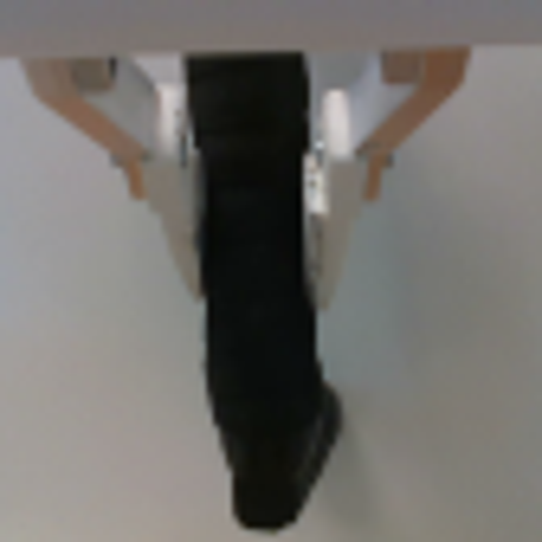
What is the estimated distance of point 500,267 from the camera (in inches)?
10.61

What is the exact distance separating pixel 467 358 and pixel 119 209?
0.153 m

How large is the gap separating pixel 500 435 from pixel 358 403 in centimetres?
5.5

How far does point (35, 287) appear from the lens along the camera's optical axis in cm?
28.4

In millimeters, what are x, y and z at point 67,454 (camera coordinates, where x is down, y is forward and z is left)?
(75, 281, 86)

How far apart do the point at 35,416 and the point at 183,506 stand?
0.072 metres

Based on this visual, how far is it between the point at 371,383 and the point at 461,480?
5.0cm

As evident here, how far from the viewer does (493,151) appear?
0.274 meters

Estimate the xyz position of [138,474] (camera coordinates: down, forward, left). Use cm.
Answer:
(8.2, 27.5, 5.6)

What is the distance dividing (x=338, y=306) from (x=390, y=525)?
0.288ft

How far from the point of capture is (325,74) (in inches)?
11.16

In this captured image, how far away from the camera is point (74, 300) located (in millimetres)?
283

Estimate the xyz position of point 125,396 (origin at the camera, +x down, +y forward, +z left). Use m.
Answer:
(0.051, 0.278, 0.062)

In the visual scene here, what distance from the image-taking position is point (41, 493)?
284 millimetres

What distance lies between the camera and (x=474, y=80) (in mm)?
275

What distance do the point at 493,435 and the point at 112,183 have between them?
0.598ft

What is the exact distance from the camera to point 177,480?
0.900ft

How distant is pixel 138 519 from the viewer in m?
0.278
